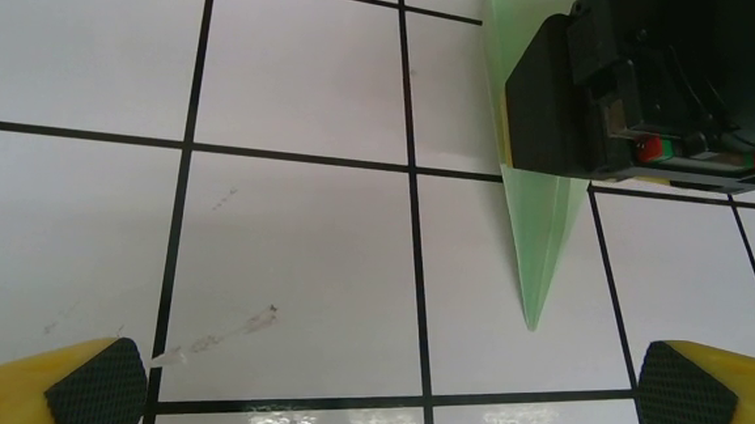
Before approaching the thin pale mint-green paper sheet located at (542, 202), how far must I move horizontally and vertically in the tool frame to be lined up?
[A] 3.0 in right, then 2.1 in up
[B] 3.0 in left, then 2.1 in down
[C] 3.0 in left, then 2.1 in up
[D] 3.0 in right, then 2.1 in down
[D] 3.0 in right, then 2.1 in down
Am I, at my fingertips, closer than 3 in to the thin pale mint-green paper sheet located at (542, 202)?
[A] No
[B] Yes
[A] No
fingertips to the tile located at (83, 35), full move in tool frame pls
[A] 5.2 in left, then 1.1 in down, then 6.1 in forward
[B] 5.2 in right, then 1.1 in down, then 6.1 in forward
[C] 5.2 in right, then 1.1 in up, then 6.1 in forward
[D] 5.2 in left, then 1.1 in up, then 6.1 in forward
[D] 5.2 in left, then 1.1 in up, then 6.1 in forward
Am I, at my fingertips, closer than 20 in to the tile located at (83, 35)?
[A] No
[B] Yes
[B] Yes
